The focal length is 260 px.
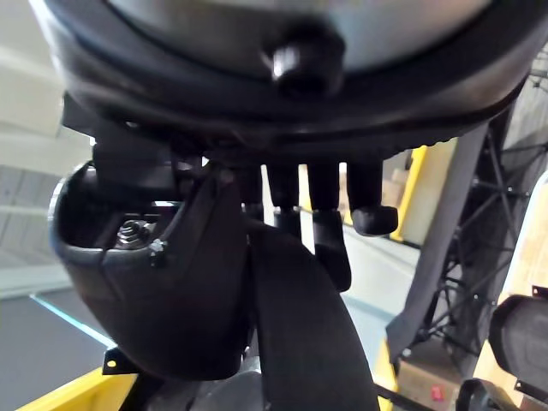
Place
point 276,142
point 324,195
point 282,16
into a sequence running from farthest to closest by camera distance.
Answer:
point 324,195, point 276,142, point 282,16

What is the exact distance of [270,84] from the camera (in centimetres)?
5.2

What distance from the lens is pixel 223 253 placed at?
0.064m

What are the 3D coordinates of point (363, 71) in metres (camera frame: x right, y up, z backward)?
(0.017, 0.027, -0.051)

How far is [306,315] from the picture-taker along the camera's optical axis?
0.064 m

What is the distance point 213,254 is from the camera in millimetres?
61

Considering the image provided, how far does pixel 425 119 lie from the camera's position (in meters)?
0.058

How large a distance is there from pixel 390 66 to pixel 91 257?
7.0cm

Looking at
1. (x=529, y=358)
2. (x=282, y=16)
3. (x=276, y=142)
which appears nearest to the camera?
(x=282, y=16)

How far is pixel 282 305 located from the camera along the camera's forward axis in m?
0.065

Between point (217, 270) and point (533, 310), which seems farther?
point (533, 310)

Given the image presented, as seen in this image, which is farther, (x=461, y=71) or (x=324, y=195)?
(x=324, y=195)

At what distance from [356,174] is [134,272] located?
0.327 ft

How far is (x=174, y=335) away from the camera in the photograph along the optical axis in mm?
63

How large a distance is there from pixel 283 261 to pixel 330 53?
52 millimetres

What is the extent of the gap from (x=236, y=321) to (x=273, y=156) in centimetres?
4.8

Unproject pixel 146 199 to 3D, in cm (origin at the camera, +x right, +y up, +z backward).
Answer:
(-3.0, 0.3, -5.8)

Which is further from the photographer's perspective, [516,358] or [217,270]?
[516,358]

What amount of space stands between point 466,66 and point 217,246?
0.211 ft

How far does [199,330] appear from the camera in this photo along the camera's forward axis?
0.064 meters

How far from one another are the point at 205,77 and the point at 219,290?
4.8 cm

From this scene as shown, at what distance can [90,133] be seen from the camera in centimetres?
5.8

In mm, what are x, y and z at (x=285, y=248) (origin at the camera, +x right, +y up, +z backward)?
(2, -12, -78)
